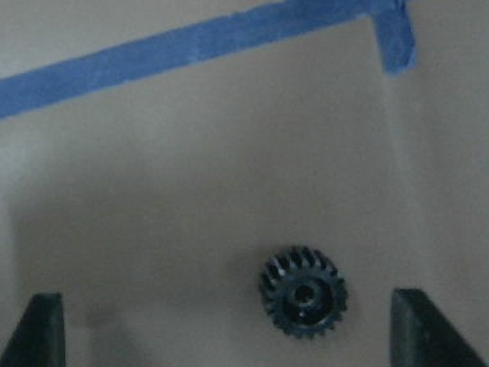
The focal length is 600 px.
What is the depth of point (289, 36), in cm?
15.6
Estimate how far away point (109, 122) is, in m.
0.157
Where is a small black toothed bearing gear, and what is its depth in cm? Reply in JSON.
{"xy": [304, 293], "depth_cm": 16.0}
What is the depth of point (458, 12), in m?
0.158
